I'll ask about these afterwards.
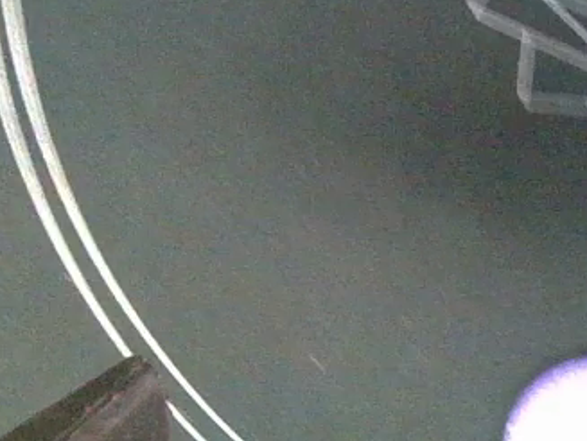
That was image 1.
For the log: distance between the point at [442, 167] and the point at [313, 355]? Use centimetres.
5.7 centimeters.
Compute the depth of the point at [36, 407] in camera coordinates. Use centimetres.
19.2 centimeters.
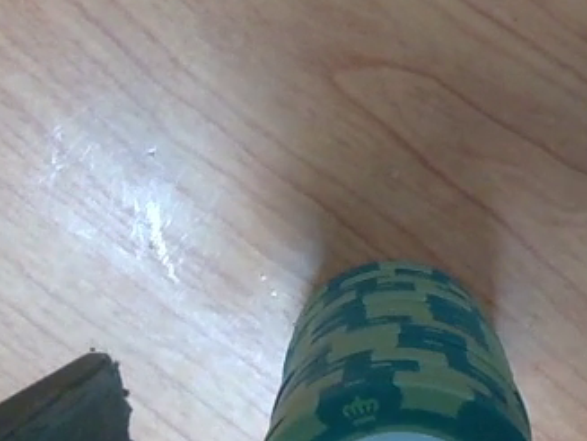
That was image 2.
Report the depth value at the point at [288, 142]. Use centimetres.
13.2 centimeters.
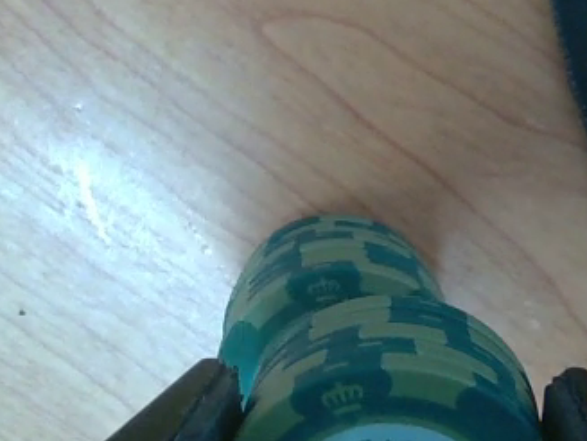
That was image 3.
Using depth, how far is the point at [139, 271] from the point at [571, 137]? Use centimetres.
8.7 centimeters.
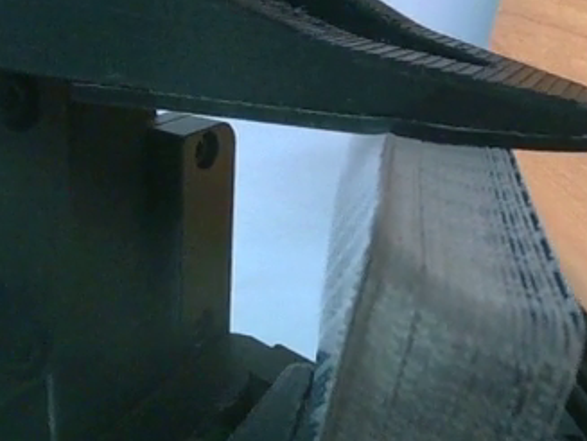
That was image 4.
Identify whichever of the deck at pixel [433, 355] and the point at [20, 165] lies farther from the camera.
The point at [20, 165].
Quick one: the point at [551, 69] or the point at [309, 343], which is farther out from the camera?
The point at [309, 343].
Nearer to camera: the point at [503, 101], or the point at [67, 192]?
The point at [503, 101].
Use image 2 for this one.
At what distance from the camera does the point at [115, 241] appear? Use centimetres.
14.2 centimeters.
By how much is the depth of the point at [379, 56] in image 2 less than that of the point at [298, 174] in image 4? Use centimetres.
47.1 centimeters.
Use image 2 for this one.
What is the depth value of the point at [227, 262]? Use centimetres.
14.0 centimeters.
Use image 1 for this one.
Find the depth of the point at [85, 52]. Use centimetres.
18.2 centimeters.
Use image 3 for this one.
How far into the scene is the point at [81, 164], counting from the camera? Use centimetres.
13.7 centimeters.
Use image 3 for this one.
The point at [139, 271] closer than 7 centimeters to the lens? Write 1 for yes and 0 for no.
0
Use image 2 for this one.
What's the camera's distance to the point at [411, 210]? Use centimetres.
13.2 centimeters.
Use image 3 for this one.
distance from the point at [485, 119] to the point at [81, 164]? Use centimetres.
7.6 centimeters.
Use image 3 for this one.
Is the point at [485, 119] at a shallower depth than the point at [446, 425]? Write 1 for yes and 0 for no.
0
